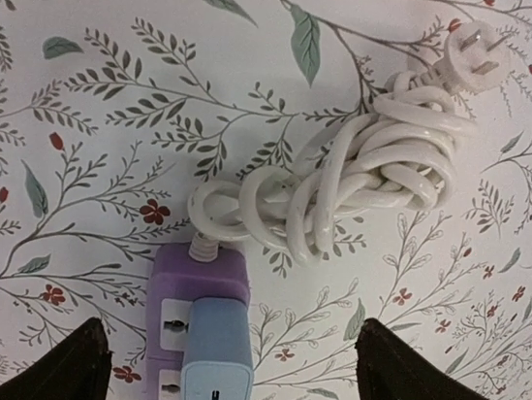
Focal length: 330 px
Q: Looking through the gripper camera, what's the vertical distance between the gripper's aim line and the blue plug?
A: About 2.4 centimetres down.
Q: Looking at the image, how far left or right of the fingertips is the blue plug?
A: I'd say 0.5 centimetres left.
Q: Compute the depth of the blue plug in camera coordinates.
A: 10.6 centimetres from the camera.
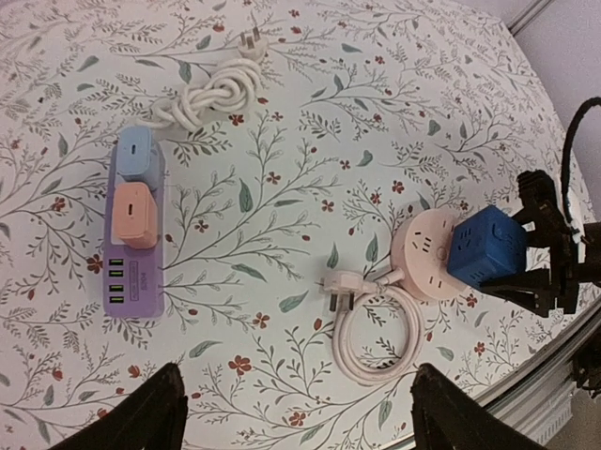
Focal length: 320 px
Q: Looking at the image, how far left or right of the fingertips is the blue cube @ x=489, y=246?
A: I'd say 17.1 centimetres right.
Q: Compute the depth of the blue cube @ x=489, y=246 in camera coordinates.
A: 25.1 centimetres from the camera.
